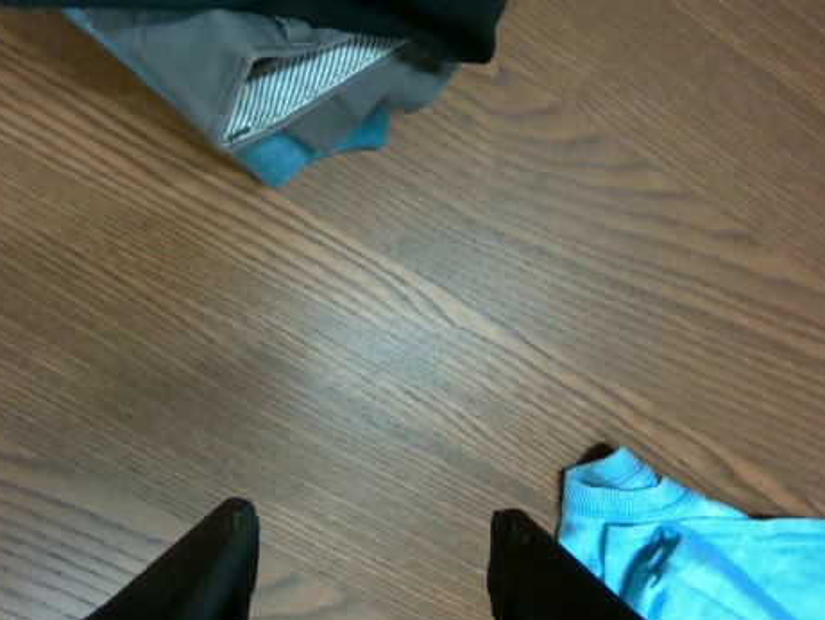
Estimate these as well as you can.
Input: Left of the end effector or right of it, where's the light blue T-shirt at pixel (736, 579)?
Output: right
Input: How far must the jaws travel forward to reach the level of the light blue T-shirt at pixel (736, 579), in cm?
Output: 15.9 centimetres
